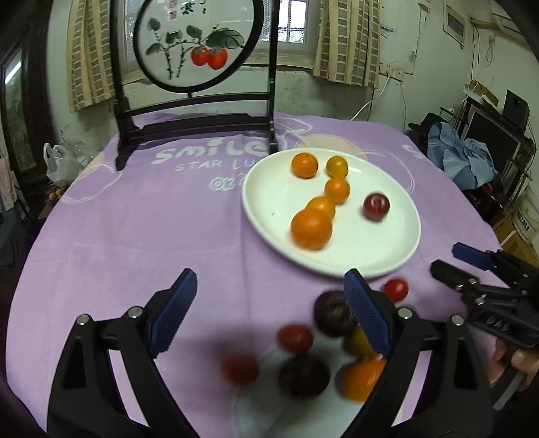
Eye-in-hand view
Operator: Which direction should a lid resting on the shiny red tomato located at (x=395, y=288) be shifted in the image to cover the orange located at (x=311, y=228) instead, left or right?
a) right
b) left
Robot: b
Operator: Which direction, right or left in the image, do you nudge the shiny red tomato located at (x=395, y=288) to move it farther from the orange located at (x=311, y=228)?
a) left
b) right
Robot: b
